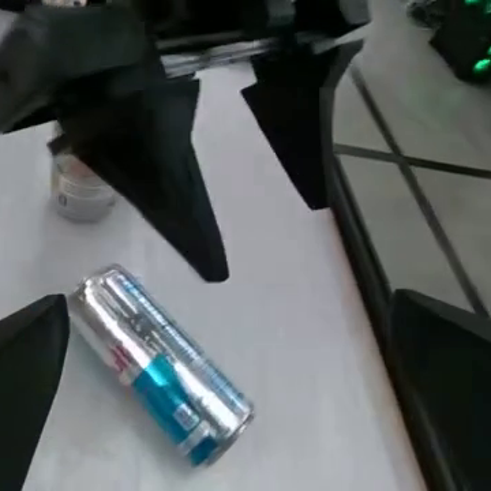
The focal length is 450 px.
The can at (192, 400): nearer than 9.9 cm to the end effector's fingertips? nope
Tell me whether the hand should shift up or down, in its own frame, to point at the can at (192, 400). down
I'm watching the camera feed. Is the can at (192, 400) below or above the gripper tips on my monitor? below
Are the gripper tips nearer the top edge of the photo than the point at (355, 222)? nope
